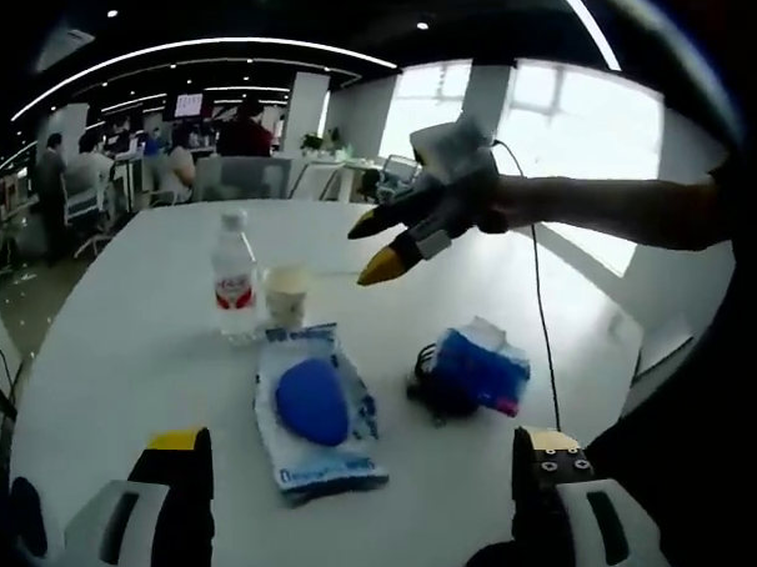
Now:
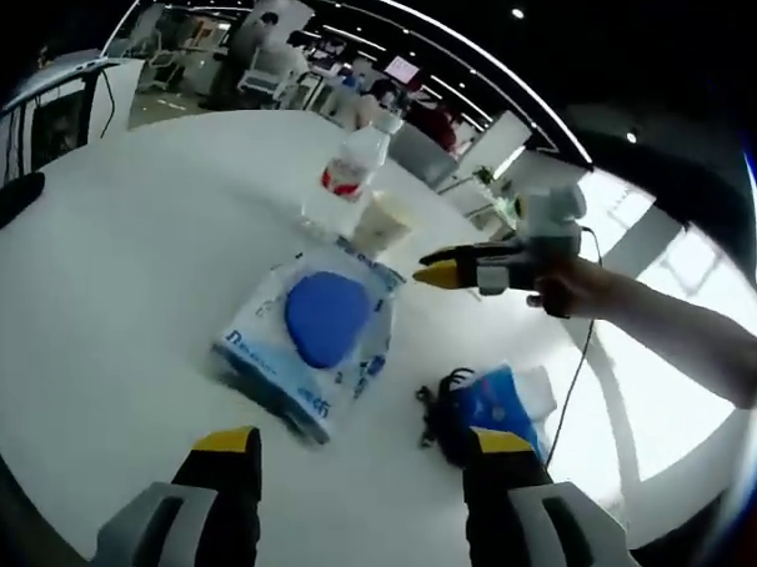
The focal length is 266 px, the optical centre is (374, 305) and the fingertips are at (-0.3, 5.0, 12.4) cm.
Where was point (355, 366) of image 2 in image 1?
[357, 418]
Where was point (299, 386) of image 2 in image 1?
[345, 464]
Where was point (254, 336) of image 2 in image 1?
[293, 462]
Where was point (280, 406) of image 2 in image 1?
[345, 486]
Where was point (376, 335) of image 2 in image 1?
[351, 383]
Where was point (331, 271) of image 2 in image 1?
[287, 369]
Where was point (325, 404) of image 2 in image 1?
[367, 459]
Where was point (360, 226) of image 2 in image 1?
[273, 312]
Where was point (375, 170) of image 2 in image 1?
[254, 267]
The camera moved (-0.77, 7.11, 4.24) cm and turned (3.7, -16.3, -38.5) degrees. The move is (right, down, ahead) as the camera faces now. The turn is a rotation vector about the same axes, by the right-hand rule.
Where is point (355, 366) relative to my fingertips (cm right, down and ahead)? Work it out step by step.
Match in image 1: (357, 418)
Lens distortion: too large to triangulate
Depth by eye ~ 21.2 cm
Right of the camera = (x - centre x) * depth / focal length = (355 - 374) * 21.2 / 266 = -1.5 cm
Down from the camera = (y - centre y) * depth / focal length = (366 - 305) * 21.2 / 266 = 4.9 cm
From the fingertips = (right, down, depth) - fingertips = (-1.5, 4.9, 21.2) - (-0.3, 5.0, 12.4) = (-1.2, -0.1, 8.8) cm
Between the fingers? no
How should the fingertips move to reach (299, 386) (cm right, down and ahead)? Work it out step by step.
Match in image 1: (345, 464)
Lens distortion: too large to triangulate
Depth by eye ~ 17.4 cm
Right of the camera ~ -5.3 cm
Down from the camera ~ 5.6 cm
From the fingertips = (right, down, depth) - fingertips = (-5.3, 5.6, 17.4) - (-0.3, 5.0, 12.4) = (-5.0, 0.6, 5.0) cm
Between the fingers? no
